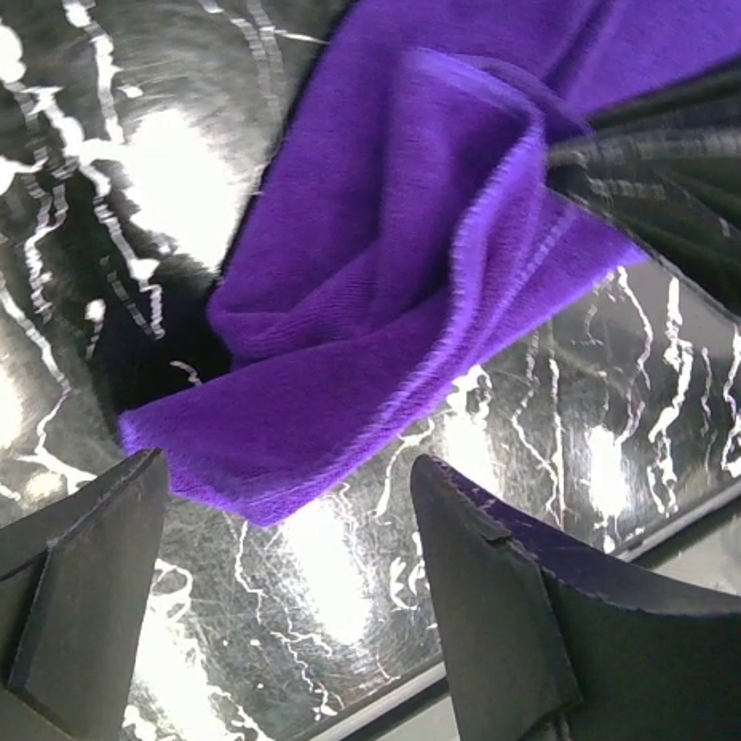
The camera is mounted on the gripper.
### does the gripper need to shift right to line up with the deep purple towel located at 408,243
yes

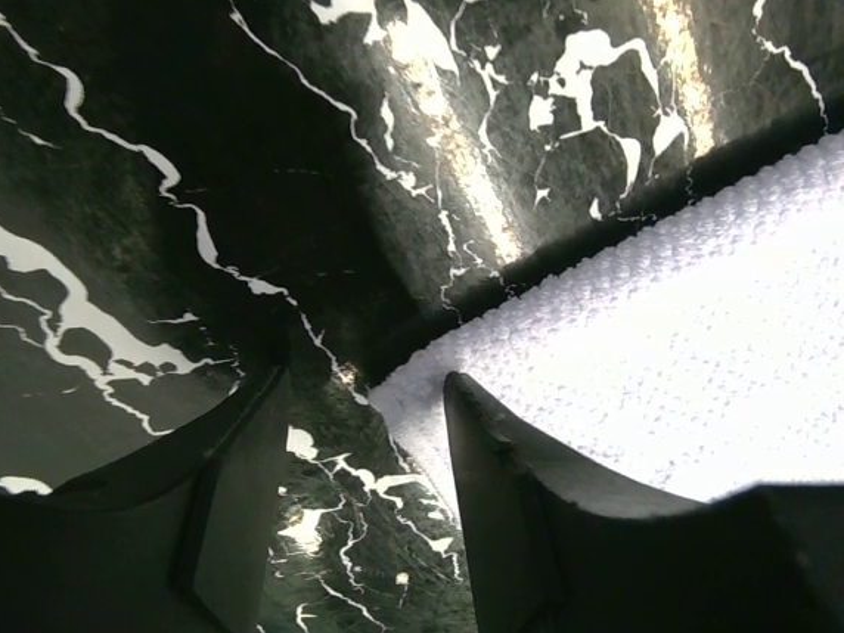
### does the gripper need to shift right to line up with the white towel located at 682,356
yes

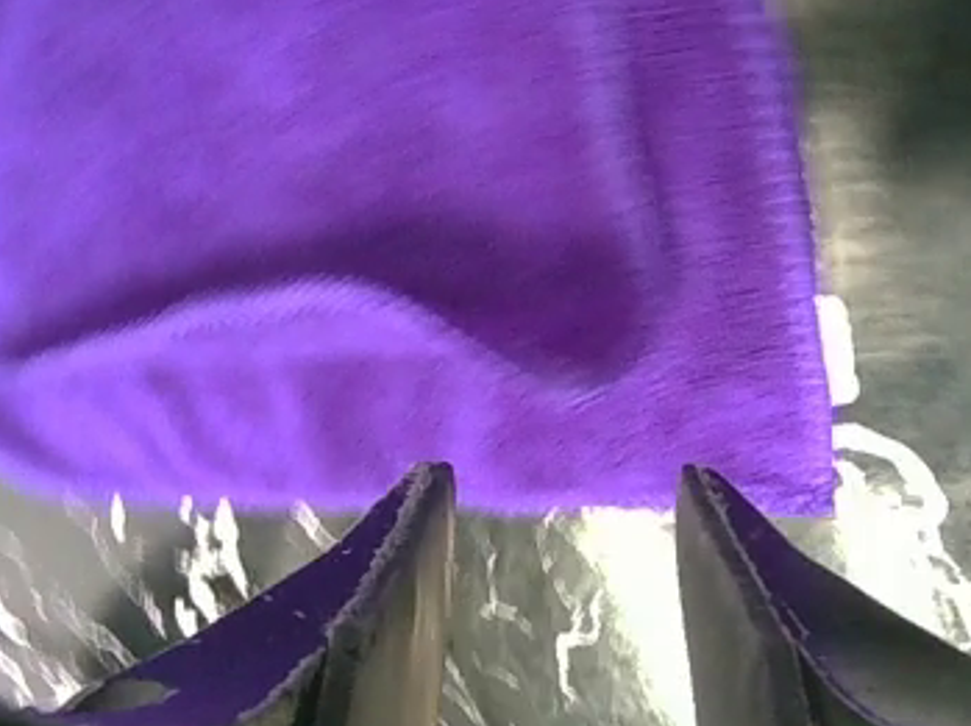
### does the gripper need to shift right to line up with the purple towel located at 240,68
no

